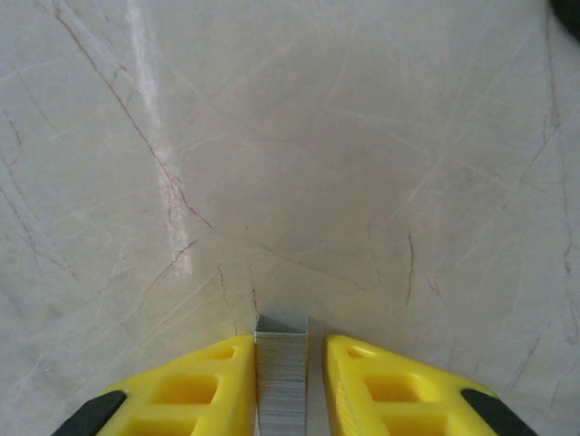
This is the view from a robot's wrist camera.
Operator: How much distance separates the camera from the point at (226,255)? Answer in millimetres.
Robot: 85 millimetres.
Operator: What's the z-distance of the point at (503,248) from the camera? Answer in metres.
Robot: 0.081 metres.
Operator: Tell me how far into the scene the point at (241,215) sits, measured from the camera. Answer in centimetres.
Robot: 8.1 centimetres.
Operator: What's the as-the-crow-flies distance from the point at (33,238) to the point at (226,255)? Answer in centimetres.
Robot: 4.8 centimetres.
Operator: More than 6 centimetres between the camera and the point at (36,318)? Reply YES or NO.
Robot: YES.
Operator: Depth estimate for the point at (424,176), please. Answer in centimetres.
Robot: 7.6 centimetres.
